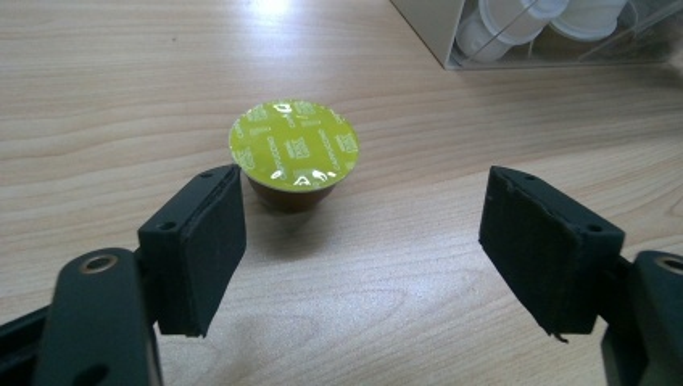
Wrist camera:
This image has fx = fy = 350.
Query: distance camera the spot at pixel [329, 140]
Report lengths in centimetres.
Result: 14.9 cm.
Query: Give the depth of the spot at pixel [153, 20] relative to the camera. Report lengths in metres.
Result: 0.247 m.
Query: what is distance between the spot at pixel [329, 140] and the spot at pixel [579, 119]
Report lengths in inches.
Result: 8.3 in.
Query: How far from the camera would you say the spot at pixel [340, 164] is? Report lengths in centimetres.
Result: 14.2 cm.
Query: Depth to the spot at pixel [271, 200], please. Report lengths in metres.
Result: 0.150 m.
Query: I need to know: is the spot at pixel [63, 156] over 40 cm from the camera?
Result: No.
